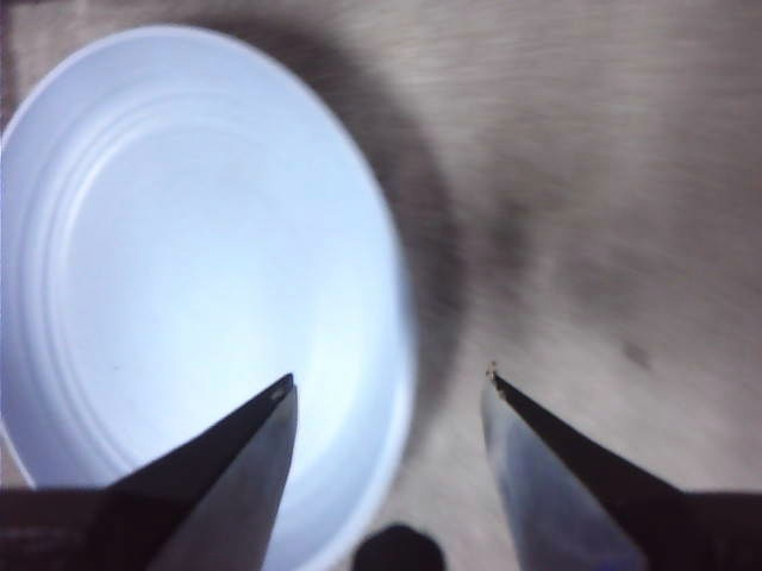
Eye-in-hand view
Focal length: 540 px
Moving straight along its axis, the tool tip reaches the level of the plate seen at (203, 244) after 95 millimeters.
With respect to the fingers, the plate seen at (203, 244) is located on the left.
